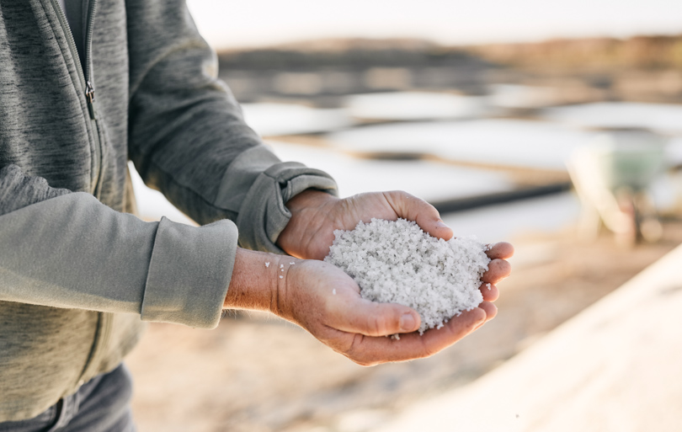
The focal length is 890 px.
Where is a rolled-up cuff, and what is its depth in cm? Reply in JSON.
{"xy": [189, 273], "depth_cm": 65.2}
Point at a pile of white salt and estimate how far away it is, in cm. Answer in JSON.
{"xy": [412, 268], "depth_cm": 81.7}
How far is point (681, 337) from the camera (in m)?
0.91
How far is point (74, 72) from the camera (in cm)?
70.5
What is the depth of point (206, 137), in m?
0.85
